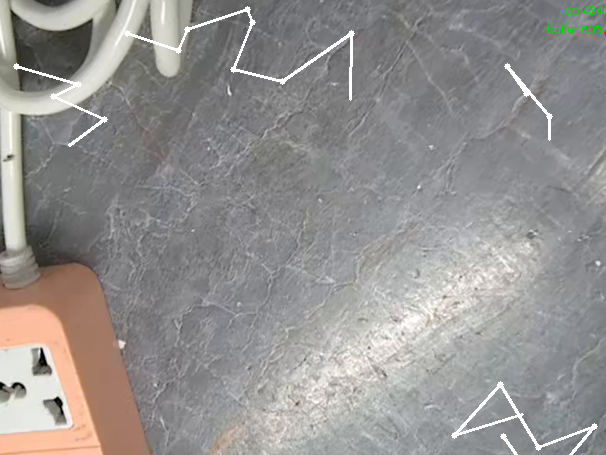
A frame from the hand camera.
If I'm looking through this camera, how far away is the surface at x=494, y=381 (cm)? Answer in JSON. {"result_cm": 23.7}
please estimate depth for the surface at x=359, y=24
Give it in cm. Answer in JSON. {"result_cm": 19.8}
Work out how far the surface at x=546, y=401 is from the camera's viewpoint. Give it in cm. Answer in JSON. {"result_cm": 23.7}
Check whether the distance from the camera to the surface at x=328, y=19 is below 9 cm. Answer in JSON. {"result": false}
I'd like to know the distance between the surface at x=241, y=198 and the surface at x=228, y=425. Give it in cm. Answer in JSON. {"result_cm": 9.4}
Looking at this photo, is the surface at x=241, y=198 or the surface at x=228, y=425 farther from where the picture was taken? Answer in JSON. {"result": "surface at x=228, y=425"}
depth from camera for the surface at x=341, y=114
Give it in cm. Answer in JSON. {"result_cm": 20.9}
